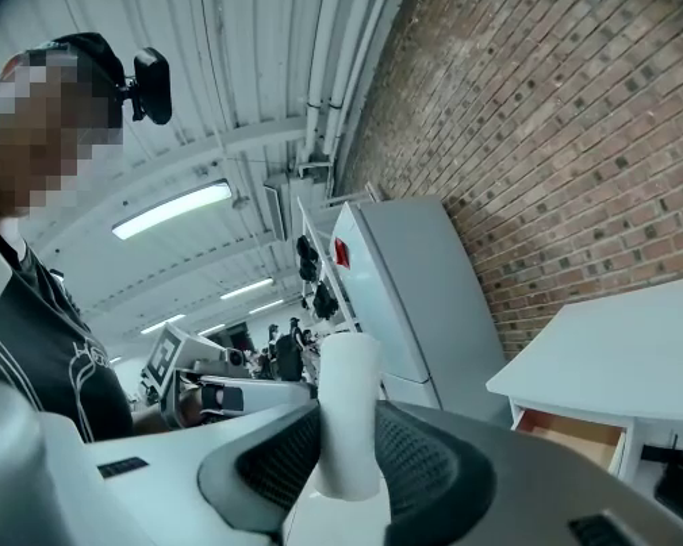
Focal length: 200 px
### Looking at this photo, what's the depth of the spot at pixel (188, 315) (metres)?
4.146 metres

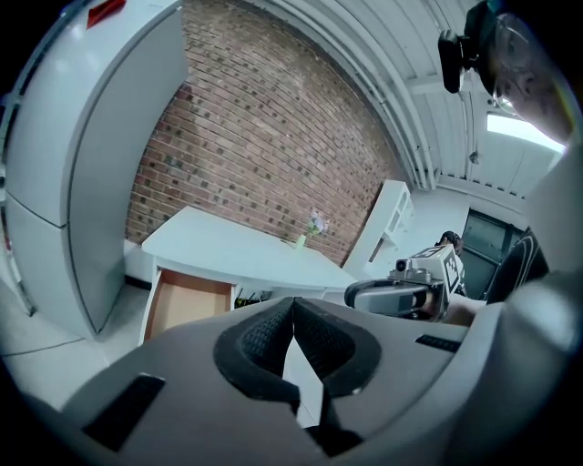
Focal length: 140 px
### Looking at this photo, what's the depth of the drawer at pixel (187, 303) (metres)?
0.464 metres

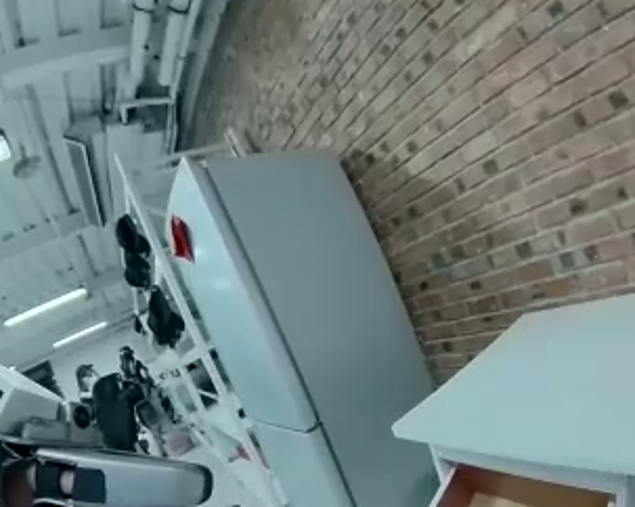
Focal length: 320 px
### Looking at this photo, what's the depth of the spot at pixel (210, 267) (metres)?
1.027 metres

